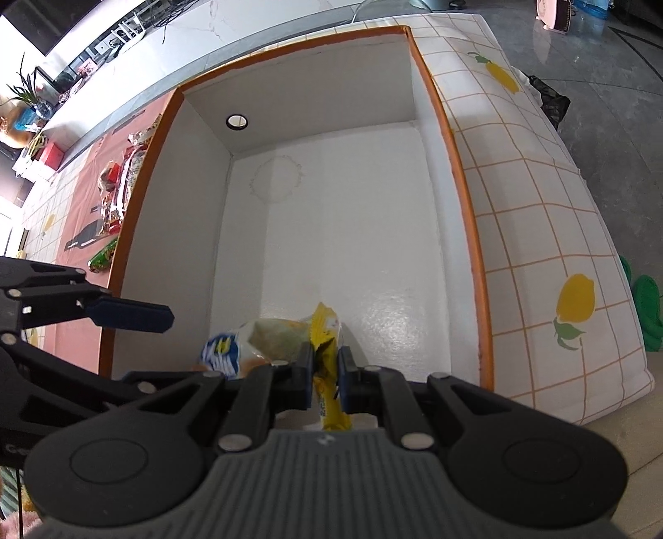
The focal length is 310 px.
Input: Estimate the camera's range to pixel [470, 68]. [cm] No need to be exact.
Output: 29
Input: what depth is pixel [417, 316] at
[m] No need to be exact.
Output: 0.23
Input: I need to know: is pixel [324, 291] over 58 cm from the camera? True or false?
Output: false
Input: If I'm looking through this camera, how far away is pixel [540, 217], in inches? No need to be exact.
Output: 9
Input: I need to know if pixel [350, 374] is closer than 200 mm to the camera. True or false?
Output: true
